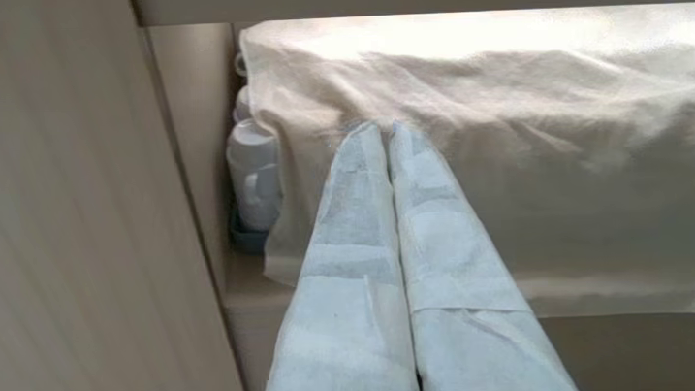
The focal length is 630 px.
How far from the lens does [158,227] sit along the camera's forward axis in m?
0.66

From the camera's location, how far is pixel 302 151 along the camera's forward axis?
2.475ft

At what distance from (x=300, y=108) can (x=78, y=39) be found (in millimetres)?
311

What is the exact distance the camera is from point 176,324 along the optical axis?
78.8cm

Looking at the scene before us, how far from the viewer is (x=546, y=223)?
79.0 cm

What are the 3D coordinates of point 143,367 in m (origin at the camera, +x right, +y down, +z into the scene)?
(-0.276, 0.232, 0.857)

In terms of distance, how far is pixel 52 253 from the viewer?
2.258 feet

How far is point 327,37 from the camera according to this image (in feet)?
2.65

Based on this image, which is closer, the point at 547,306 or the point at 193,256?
the point at 193,256

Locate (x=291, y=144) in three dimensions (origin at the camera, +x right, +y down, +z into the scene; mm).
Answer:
(-67, -62, 752)

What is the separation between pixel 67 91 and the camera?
21.04 inches

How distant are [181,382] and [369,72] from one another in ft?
1.64

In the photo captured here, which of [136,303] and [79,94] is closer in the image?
[79,94]

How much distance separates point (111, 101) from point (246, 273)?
0.34 m

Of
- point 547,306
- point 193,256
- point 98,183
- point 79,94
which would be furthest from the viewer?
point 547,306

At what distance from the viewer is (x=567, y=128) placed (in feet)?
2.47

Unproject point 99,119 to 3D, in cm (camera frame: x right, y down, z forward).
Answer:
(-22.1, -6.8, 55.8)

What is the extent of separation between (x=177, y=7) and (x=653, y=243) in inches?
24.62

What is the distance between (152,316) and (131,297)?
0.04m

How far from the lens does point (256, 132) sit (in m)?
0.75

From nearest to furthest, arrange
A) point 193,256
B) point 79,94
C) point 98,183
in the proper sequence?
point 79,94 < point 98,183 < point 193,256

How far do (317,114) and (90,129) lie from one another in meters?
0.28

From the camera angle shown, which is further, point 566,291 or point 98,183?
point 566,291
